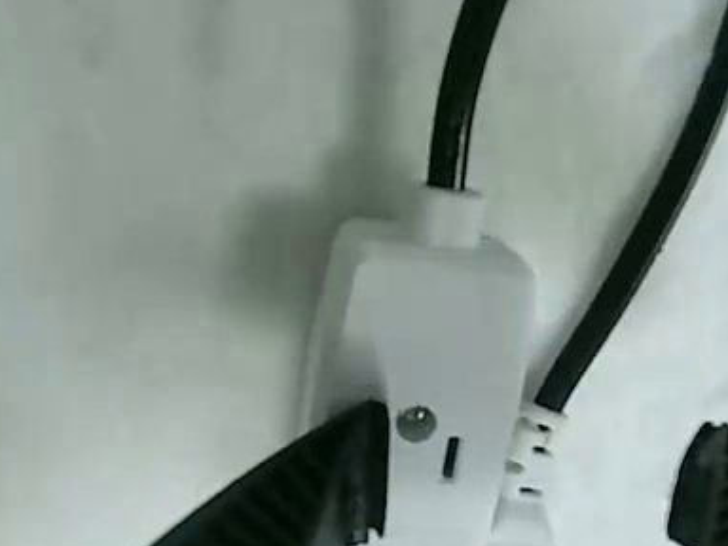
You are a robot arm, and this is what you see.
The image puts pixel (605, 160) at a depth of 14 cm.
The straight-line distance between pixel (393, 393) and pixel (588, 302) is 4 cm.
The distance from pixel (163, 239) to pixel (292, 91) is 3 cm.
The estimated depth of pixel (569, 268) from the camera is 14 cm.
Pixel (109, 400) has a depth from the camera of 14 cm.
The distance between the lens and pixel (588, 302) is 14 cm.
